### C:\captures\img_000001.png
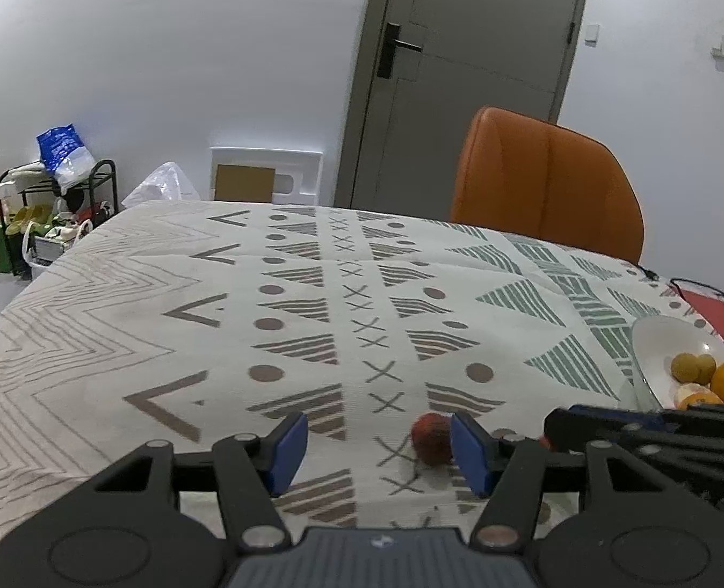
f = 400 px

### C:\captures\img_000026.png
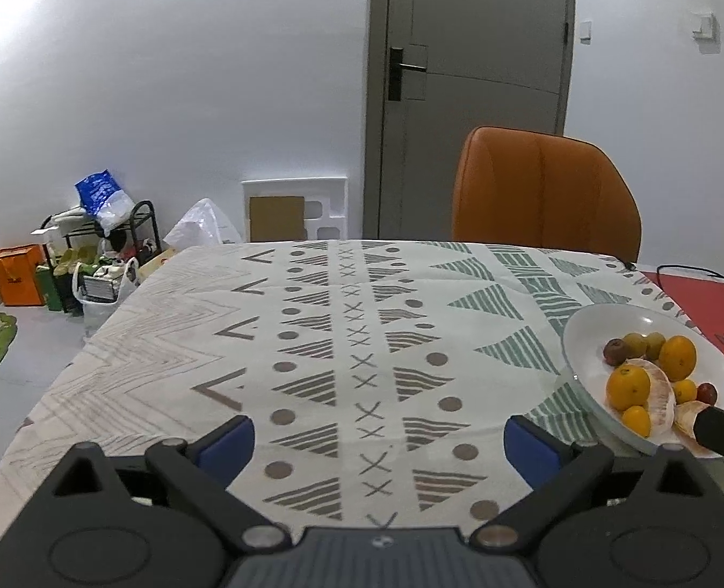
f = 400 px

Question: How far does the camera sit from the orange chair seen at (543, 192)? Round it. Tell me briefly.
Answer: 0.81 metres from the camera.

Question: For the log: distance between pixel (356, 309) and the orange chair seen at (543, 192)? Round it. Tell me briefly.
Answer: I'd say 0.62 metres.

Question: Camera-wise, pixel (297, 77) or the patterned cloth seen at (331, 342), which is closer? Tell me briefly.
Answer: The patterned cloth seen at (331, 342).

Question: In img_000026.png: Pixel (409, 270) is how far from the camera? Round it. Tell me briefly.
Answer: 0.48 metres or so.

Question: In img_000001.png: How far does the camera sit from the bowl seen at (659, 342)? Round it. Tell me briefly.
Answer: Estimated at 0.27 metres.

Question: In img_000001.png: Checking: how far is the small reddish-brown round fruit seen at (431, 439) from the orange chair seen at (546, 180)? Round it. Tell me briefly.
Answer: Best guess: 0.72 metres.

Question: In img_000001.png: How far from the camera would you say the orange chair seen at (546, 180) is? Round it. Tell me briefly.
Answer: 0.73 metres or so.

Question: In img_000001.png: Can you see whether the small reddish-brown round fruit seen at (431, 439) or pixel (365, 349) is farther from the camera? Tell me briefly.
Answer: Pixel (365, 349) is further.

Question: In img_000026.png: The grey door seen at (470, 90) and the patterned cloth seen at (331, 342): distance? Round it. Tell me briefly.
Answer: roughly 1.57 metres

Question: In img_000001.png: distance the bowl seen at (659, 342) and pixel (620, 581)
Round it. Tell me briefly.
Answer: 0.31 metres

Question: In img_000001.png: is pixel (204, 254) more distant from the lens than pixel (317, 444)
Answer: yes

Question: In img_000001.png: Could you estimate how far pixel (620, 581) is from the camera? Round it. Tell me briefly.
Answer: Roughly 0.04 metres.

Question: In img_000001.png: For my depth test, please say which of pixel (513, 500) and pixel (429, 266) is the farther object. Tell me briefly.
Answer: Pixel (429, 266) is further.

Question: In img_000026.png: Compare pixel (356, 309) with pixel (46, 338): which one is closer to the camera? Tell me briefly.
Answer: Pixel (356, 309), it seems.

